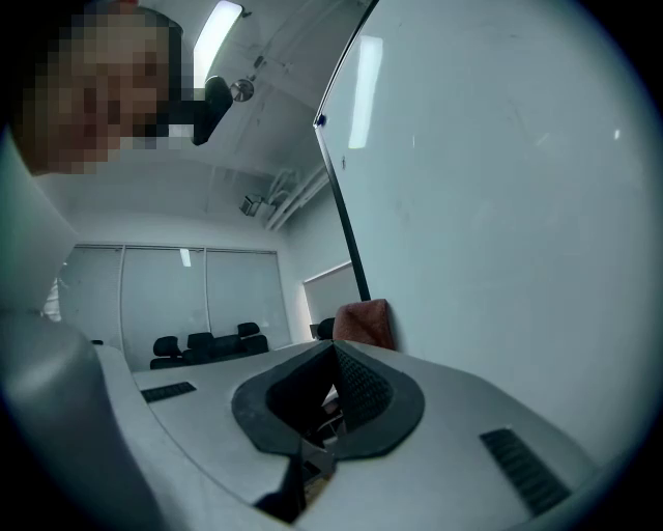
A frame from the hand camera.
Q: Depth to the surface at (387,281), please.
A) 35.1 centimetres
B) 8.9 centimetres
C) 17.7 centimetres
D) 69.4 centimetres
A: C
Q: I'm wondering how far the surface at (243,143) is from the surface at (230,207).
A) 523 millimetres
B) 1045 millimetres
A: B
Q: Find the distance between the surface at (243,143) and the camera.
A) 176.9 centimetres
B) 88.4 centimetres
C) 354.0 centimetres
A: A
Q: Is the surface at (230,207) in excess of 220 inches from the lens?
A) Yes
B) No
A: B
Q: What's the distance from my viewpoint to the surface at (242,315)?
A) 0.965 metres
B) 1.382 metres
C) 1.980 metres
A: C
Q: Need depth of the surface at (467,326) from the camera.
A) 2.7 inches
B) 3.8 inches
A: B
